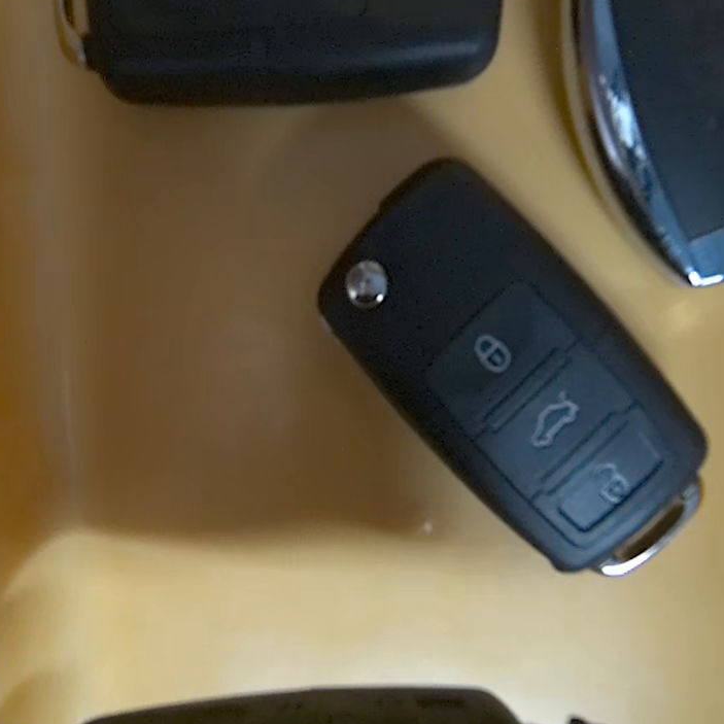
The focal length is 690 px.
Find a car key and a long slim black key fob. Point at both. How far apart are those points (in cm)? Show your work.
Car key: at (463, 313), depth ≈ 10.7 cm
Long slim black key fob: at (703, 124), depth ≈ 10.8 cm
Gap in the image plane ≈ 4.7 cm
Depth gap = 10.8 − 10.7 = 0.1 cm
Straight-line distance = √(gap in the image plane² + depth gap²) = √(4.7² + 0.1²) = 4.7 cm
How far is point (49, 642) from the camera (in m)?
0.122
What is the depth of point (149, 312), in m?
0.122
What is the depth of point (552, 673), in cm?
13.0
